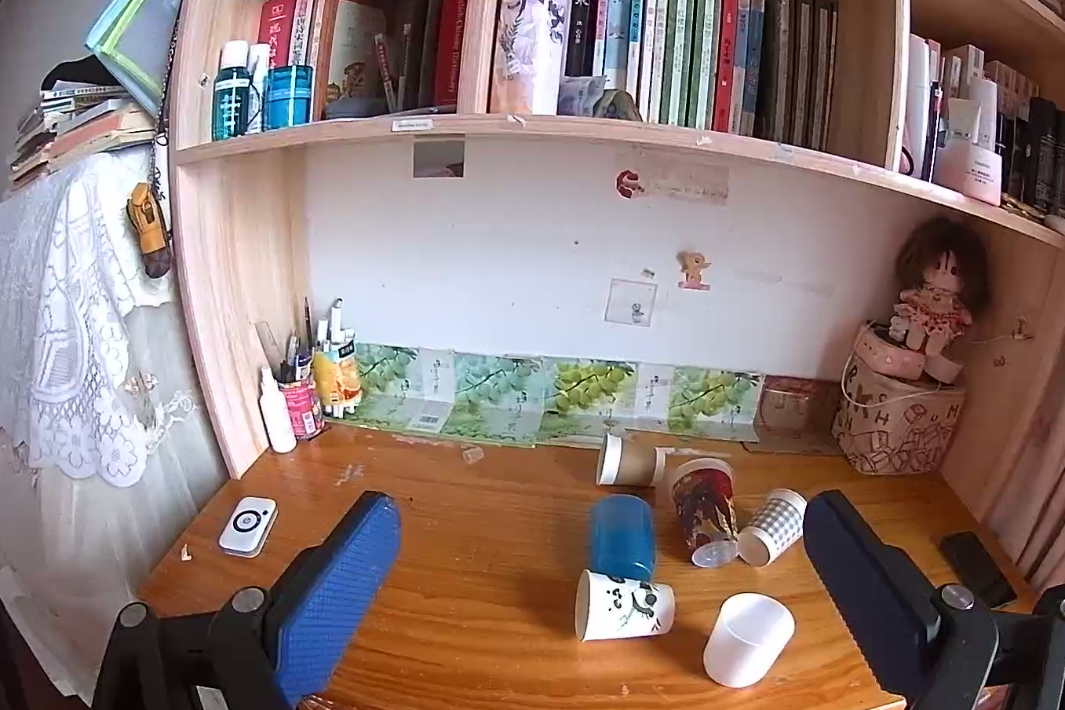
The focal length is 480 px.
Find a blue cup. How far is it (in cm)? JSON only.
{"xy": [624, 545], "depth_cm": 48.6}
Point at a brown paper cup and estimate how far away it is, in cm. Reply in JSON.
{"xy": [632, 463], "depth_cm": 63.0}
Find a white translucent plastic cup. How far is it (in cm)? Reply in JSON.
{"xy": [754, 627], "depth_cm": 35.7}
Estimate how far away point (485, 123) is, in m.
0.369
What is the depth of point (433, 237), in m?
0.712
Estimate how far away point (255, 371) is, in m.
0.593
